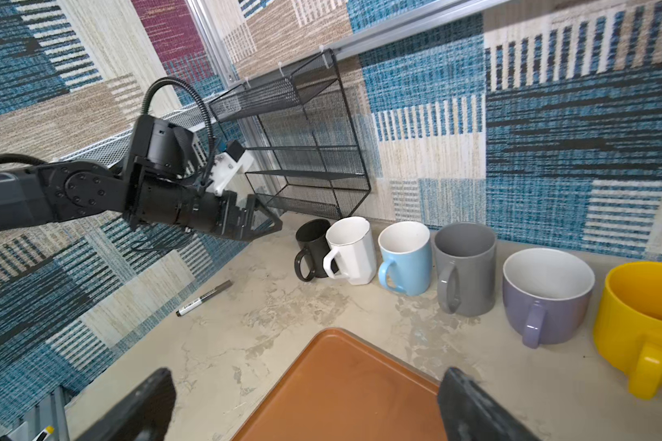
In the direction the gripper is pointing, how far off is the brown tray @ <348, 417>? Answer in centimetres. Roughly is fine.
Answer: 16
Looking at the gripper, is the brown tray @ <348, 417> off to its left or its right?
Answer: right
